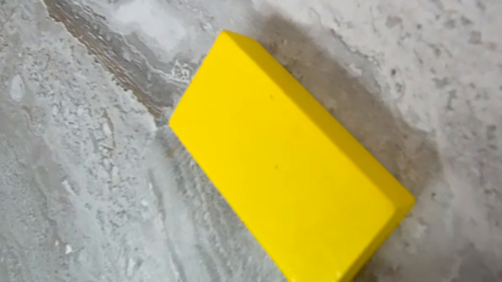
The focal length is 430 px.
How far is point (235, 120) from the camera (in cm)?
10.4
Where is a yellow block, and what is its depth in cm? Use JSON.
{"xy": [313, 195], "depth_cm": 9.3}
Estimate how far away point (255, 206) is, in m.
0.100
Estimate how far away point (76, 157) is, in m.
0.160
